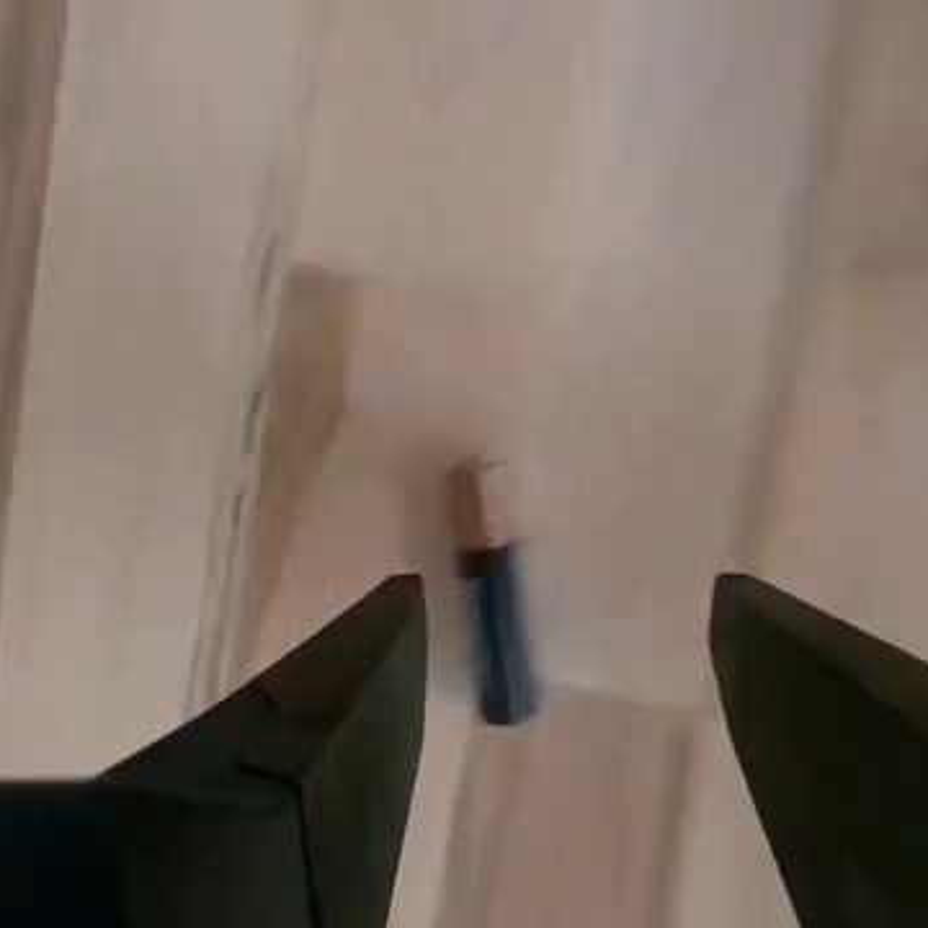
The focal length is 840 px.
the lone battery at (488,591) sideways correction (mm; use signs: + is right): -13
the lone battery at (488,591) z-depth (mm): 148
